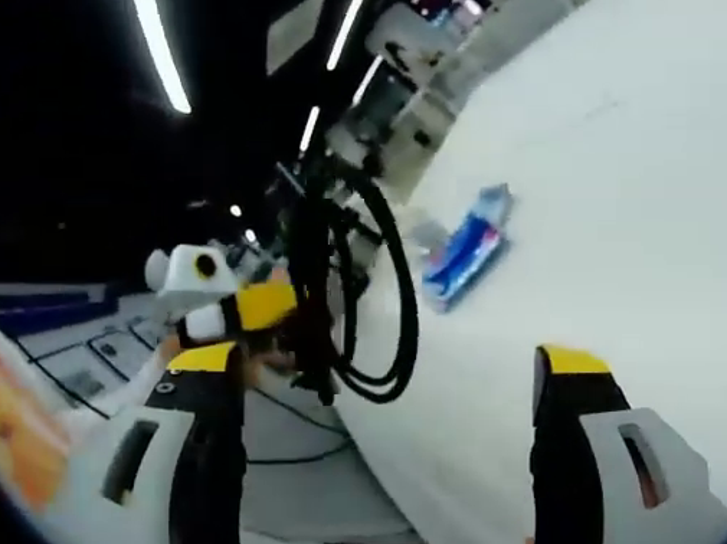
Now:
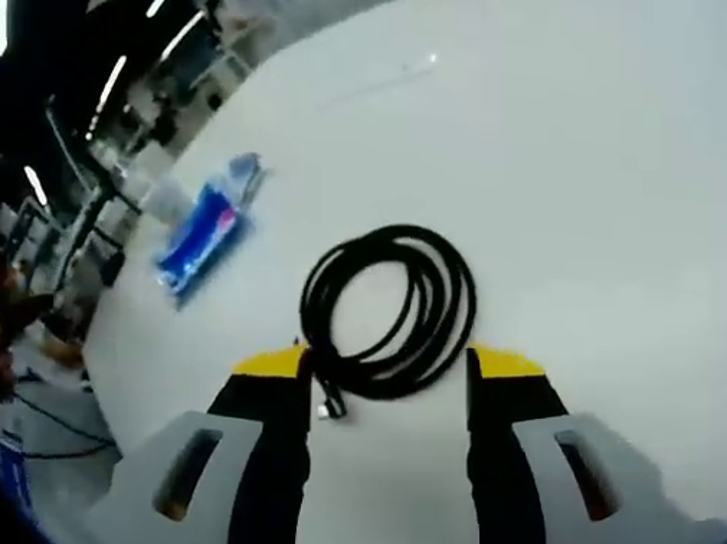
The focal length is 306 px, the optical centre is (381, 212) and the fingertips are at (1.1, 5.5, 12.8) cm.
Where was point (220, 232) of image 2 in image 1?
[486, 249]
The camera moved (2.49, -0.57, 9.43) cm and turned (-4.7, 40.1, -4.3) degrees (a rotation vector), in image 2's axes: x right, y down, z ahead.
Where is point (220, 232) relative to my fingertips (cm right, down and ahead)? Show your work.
Same point in image 1: (486, 249)
Lens distortion: too large to triangulate
Depth ≈ 29.6 cm
Right of the camera ≈ -17.2 cm
Down from the camera ≈ 2.2 cm
From the fingertips = (right, down, depth) - fingertips = (-17.2, 2.2, 29.6) - (1.1, 5.5, 12.8) = (-18.3, -3.3, 16.8) cm
Would closing now pinch that exact spot? no
